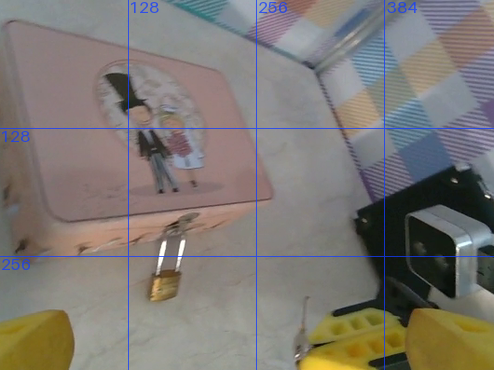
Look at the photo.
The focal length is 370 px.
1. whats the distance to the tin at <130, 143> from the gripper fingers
Distance from the fingertips to the tin at <130, 143>: 24.3 centimetres.
